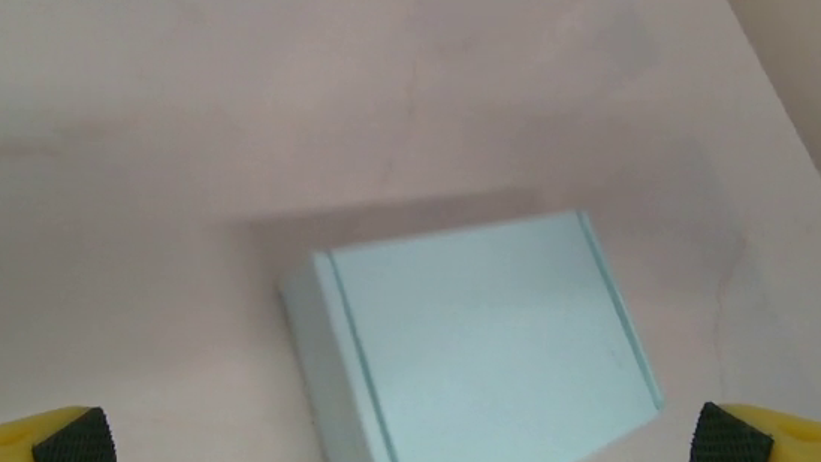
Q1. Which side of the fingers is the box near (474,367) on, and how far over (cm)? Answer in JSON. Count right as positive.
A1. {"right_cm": 2.9}

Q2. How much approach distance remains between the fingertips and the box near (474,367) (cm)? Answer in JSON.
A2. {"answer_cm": 10.9}

